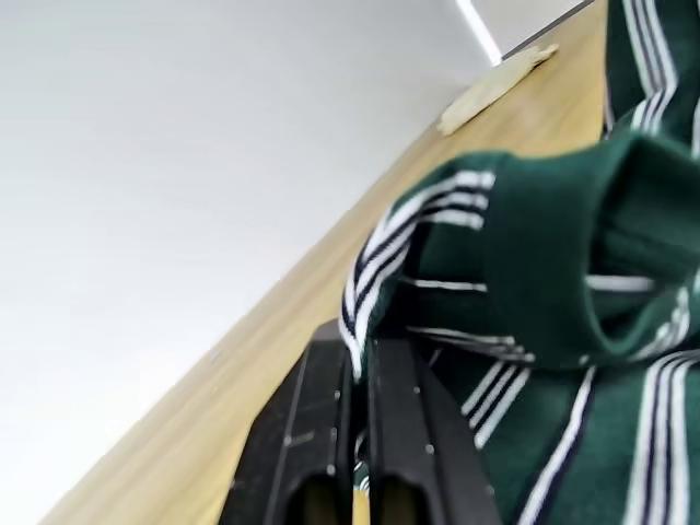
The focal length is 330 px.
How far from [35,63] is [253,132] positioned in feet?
0.982

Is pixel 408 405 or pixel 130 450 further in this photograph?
pixel 130 450

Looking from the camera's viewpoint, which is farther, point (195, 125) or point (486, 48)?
point (486, 48)

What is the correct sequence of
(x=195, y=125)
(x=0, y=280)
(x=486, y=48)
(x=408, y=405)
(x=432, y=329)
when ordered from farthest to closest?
(x=486, y=48), (x=195, y=125), (x=0, y=280), (x=432, y=329), (x=408, y=405)

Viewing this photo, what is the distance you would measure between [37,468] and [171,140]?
51.5 cm

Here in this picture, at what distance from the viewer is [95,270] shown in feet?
1.568

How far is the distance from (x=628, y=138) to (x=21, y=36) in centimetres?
69.6

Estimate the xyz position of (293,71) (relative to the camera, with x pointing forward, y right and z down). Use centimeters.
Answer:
(62.6, -11.4, -40.1)

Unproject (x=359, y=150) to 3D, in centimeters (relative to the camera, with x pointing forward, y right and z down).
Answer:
(69.6, 1.0, -28.1)

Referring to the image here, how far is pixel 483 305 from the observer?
80 mm

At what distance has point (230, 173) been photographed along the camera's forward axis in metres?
0.571

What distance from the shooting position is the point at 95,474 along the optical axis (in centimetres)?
48.2

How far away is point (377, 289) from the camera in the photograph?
0.077 m

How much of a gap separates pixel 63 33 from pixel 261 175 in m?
0.325

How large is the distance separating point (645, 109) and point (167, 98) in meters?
0.612

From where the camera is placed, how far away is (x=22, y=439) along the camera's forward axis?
0.444m

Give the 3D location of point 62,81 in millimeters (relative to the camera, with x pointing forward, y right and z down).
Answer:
(459, -410, -285)

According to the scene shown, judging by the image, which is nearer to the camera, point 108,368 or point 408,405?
point 408,405

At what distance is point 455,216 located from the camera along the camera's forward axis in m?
0.076

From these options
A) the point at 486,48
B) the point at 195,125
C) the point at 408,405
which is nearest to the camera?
the point at 408,405

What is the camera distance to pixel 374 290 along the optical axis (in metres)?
0.077

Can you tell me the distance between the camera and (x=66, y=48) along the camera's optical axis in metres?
0.459
